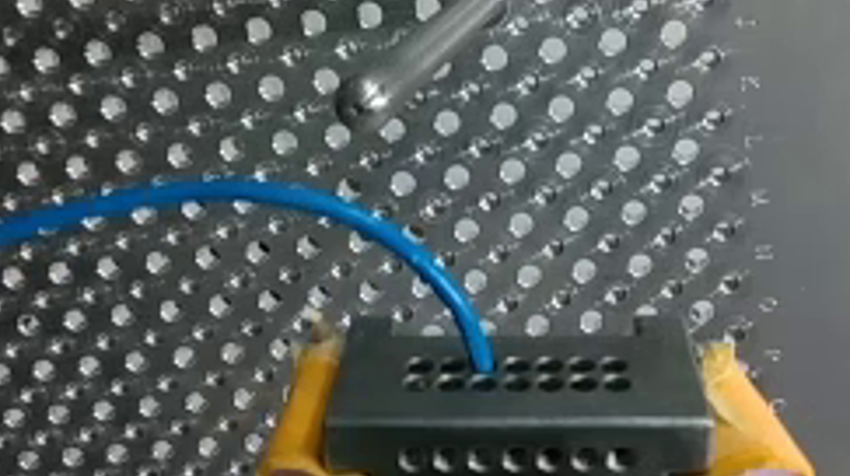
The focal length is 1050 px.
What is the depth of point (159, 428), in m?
0.42
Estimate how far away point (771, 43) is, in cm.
34.0
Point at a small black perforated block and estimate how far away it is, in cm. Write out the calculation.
Position in the image: (582, 421)
Edges: (330, 406), (704, 406)
Apparent span = 704 − 330 = 374 px
True span ≈ 4.0 cm
Depth = focal length × true span / apparent span = 1050 × 4.0 / 374 = 11.2 cm
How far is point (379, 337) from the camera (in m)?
0.12
